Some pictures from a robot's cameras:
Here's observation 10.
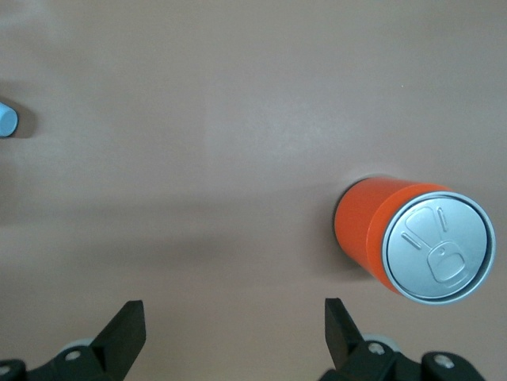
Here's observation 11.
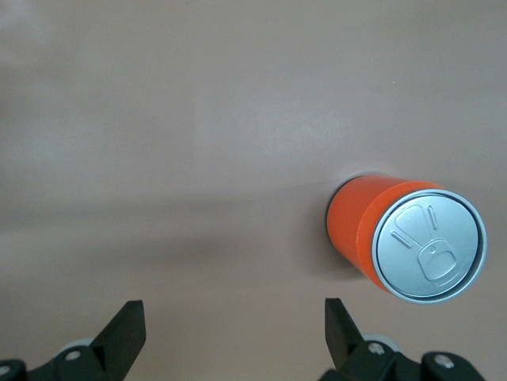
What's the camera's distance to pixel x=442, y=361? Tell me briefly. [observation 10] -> 3.8 in or so.
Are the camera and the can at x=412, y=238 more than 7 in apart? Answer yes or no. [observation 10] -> yes
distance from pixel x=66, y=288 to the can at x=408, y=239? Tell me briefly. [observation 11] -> Around 25.1 in, point to point.
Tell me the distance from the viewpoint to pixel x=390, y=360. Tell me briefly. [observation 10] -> 3.9 in or so.
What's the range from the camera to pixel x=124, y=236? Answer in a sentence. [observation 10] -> That's 24.1 in.
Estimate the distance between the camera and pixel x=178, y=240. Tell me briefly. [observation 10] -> Estimated at 24.3 in.
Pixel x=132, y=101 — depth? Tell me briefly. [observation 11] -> Approximately 22.9 in.
